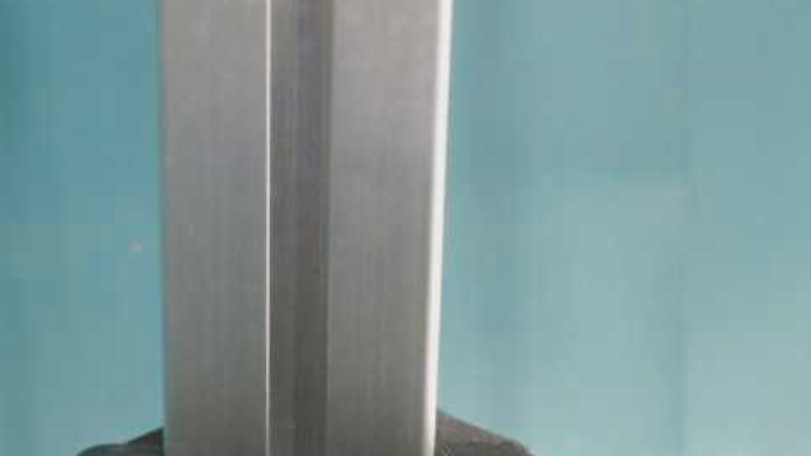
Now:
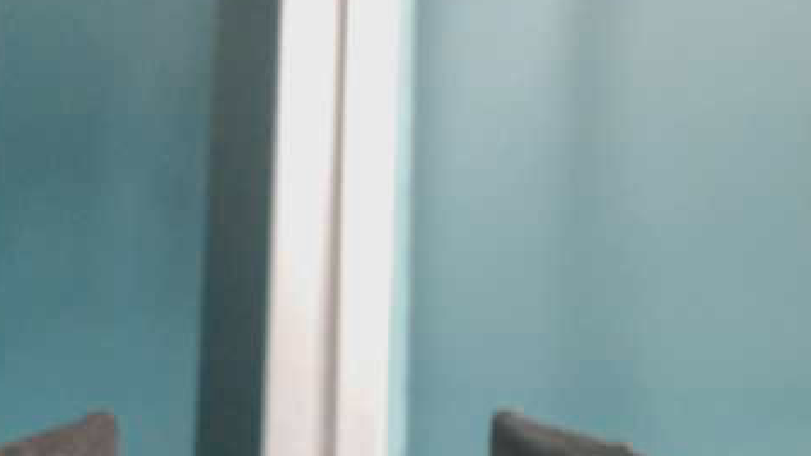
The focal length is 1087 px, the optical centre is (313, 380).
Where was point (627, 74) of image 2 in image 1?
out of view
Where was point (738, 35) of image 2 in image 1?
out of view
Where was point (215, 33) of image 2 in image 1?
out of view
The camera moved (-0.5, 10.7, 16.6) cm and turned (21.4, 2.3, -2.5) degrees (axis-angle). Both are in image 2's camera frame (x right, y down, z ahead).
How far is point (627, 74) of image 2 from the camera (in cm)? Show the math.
Match in image 1: out of view, so can't triangulate
Depth by eye ≈ 34.8 cm
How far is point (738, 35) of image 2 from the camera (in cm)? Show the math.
Match in image 1: out of view, so can't triangulate
Depth by eye ≈ 34.4 cm
